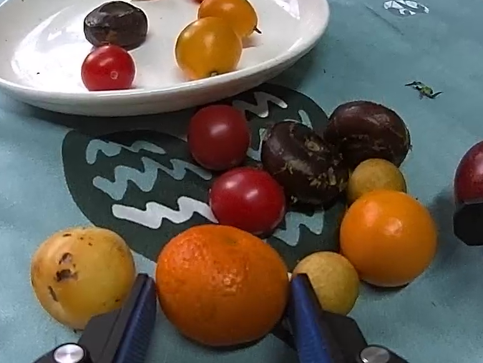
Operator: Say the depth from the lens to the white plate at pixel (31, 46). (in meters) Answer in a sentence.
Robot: The distance from the camera to the white plate at pixel (31, 46) is 0.251 m.
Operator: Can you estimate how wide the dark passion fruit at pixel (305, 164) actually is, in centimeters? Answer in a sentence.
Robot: Width-wise, the dark passion fruit at pixel (305, 164) comes in at 4.2 cm.
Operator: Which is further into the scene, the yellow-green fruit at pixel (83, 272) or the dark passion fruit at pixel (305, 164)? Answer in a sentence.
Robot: When the yellow-green fruit at pixel (83, 272) and the dark passion fruit at pixel (305, 164) are compared by camera distance, the farther is the dark passion fruit.
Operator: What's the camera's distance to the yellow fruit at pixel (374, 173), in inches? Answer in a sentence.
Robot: From the viewpoint of this photo, the yellow fruit at pixel (374, 173) is 6.1 in away.
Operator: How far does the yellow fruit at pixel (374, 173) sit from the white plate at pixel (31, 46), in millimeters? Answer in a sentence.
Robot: From the white plate at pixel (31, 46) to the yellow fruit at pixel (374, 173) it is 250 mm.
